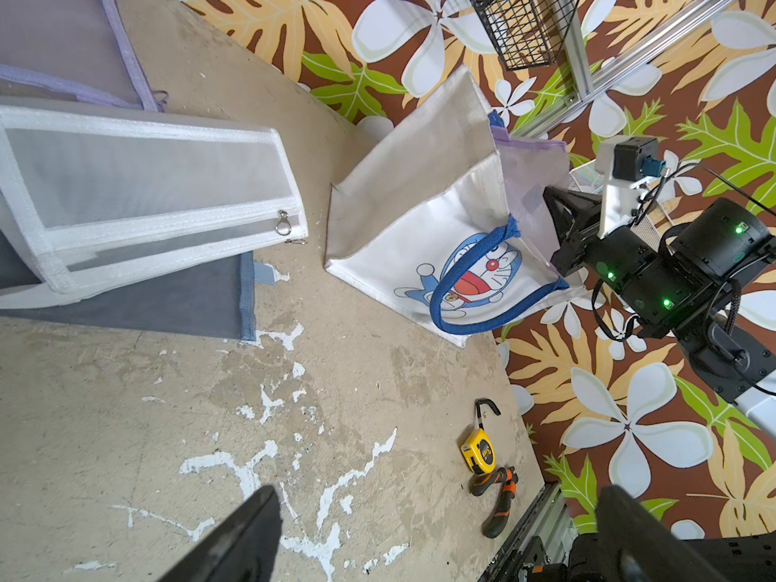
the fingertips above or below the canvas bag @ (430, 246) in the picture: below
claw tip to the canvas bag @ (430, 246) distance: 35.0 centimetres
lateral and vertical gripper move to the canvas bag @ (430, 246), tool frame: left 1.2 centimetres, then down 4.0 centimetres
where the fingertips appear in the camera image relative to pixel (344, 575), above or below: above
